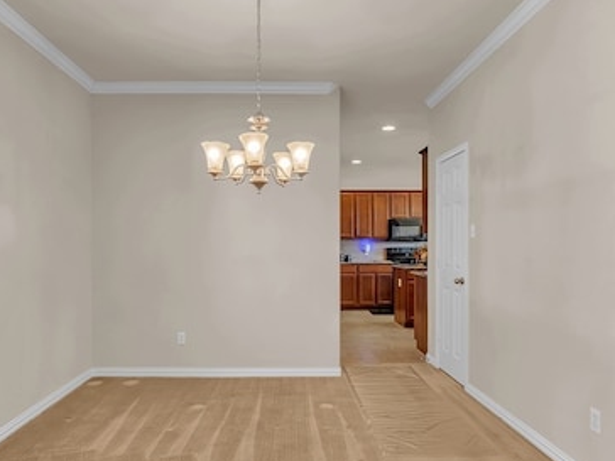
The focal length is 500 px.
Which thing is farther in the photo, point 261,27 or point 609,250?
point 261,27

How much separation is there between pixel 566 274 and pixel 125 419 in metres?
2.88

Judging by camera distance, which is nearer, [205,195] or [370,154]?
[205,195]

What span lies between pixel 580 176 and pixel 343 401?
225cm

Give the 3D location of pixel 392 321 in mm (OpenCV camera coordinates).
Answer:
(1309, 1434, 7921)

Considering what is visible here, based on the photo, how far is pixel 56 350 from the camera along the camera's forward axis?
3.74 metres

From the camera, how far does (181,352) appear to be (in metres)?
4.44

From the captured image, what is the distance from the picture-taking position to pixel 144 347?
14.5 feet

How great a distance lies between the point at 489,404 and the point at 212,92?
134 inches

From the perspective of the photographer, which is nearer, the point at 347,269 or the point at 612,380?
the point at 612,380

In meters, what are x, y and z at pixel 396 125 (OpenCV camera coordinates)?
(1.05, -1.25, 6.20)

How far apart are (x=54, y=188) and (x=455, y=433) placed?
3333mm

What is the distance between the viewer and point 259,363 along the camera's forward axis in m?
4.46

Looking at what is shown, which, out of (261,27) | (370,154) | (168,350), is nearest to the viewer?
(261,27)

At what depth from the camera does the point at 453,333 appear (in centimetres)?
443

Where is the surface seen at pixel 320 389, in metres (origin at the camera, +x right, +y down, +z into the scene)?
(0.09, 1.31, 4.10)

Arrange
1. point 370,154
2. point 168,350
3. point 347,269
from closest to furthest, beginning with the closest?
point 168,350 → point 370,154 → point 347,269

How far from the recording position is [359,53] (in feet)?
12.5

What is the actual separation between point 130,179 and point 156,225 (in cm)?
47

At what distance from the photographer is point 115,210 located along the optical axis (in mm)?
4454

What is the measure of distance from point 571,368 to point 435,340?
2.24m

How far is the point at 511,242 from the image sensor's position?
11.2 feet

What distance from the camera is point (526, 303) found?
3.19 meters
